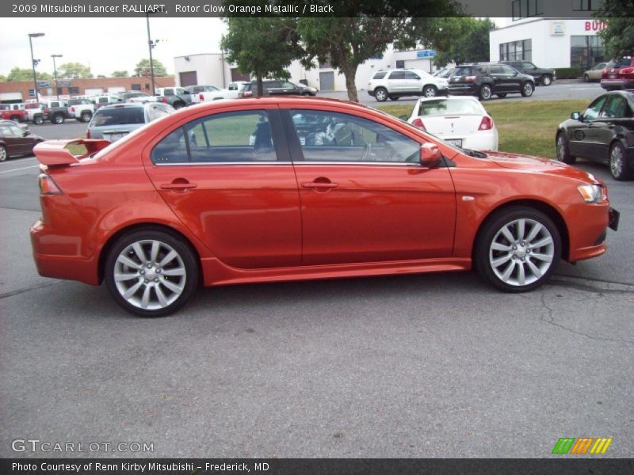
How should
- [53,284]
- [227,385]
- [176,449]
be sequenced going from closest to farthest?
[176,449] < [227,385] < [53,284]

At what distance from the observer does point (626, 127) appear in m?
10.2

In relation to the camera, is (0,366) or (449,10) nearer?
(0,366)

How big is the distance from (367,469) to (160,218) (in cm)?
274

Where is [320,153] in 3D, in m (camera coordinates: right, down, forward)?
(0.03, -0.68, 5.25)

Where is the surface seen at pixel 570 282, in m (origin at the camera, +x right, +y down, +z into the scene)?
(2.25, 0.40, 5.73)

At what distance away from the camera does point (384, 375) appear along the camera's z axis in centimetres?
396

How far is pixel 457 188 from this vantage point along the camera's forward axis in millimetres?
5242

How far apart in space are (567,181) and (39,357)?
4308 mm

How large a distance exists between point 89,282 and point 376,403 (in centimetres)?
270

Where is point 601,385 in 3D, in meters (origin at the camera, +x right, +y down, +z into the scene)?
(1.65, 0.86, 3.75)

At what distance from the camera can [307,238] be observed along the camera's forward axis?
5.17 meters

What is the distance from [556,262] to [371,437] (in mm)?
2831

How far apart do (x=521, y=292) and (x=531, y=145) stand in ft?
34.3

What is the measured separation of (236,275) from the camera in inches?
205

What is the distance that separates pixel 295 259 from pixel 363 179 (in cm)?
84

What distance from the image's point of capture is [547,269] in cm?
538

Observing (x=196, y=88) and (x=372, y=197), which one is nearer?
(x=372, y=197)

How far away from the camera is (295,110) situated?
5.28 m

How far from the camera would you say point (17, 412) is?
3658 millimetres

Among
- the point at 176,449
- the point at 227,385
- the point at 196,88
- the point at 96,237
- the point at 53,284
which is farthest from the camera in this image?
the point at 196,88

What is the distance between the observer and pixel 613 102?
10711 mm

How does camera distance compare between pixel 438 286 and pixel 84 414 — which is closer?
pixel 84 414
